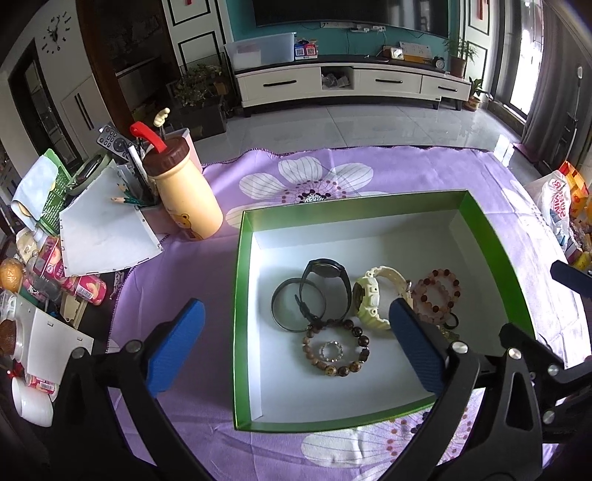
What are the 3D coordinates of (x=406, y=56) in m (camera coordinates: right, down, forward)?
(0.945, -1.524, 1.329)

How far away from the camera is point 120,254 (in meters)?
0.233

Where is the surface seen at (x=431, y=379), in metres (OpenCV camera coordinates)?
(0.051, 0.054, 0.061)

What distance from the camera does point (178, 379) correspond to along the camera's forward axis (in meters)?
0.190

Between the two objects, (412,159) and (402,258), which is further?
(412,159)

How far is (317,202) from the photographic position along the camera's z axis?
0.752 ft

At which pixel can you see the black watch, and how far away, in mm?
(326, 281), 252 mm

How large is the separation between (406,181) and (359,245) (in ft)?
0.526

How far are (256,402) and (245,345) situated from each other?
0.061m

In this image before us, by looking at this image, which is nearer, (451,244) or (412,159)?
(451,244)

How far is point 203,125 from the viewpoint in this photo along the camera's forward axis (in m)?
1.393

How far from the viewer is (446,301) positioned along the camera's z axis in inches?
8.38

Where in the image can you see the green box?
(492, 241)

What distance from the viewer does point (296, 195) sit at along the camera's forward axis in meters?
0.337

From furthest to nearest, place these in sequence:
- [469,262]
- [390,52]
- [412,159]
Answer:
[390,52] → [412,159] → [469,262]

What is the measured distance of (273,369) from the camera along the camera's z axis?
0.197 m

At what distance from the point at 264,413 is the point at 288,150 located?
4.117 feet

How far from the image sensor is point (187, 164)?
240mm

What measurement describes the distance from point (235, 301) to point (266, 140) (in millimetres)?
1347
